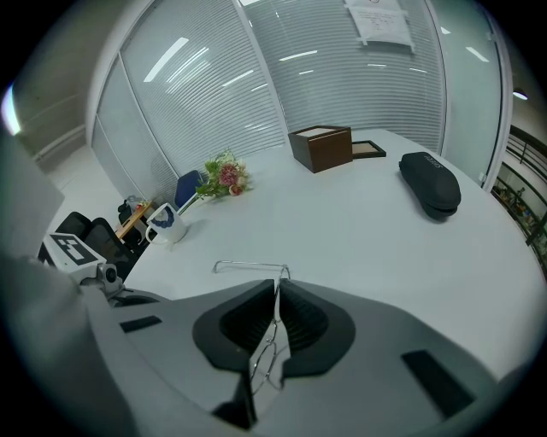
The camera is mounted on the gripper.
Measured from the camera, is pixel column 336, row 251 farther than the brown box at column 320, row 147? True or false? false
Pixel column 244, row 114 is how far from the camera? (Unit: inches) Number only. 25.2
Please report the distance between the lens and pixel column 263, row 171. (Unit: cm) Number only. 46.9
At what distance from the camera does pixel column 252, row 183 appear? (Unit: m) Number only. 0.411
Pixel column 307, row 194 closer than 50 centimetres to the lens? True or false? true
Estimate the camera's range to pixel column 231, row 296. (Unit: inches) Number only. 2.7
